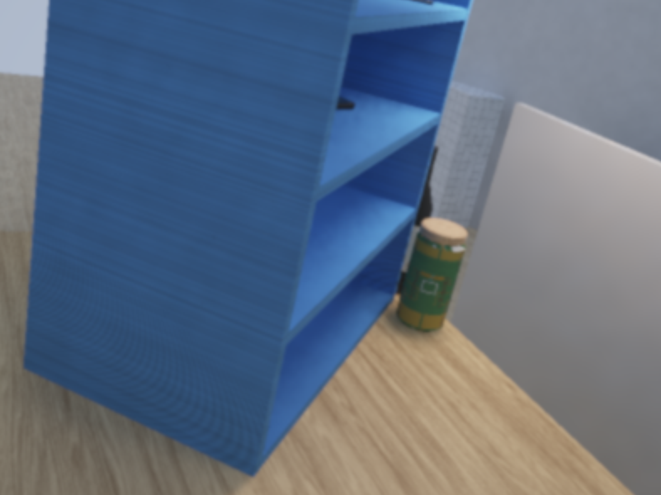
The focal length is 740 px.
Between pixel (x=423, y=212) and pixel (x=5, y=311), which is further from where the shot was taken? Pixel (x=423, y=212)
The jar at (x=431, y=274) is how far from the camera in centimetres? 101.3 centimetres
Need depth of pixel (x=24, y=359) from the camera. Use centimetres. 78.2 centimetres
Could you work out the distance between pixel (x=218, y=395) and the jar at (x=431, y=274) in centimetres? 40.9 centimetres
Judging from the image, how far is pixel (x=5, y=311) from pixel (x=297, y=222) in centimetres? 45.7 centimetres
How far is pixel (x=218, y=395) from where the picture was taken in centimetres? 69.9 centimetres
Give me the depth of pixel (x=660, y=450). Use centimetres. 112.1 centimetres
Which would the camera see as farther away: pixel (x=321, y=326) or pixel (x=297, y=222)? Pixel (x=321, y=326)
